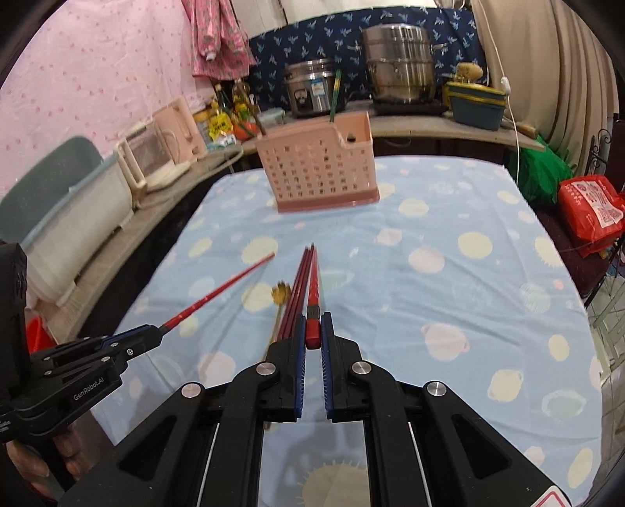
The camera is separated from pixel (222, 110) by 0.862 m.
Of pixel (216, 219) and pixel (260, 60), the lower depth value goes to pixel (216, 219).
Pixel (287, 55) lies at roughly 0.903 m from the camera.
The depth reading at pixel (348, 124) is 0.359 m.
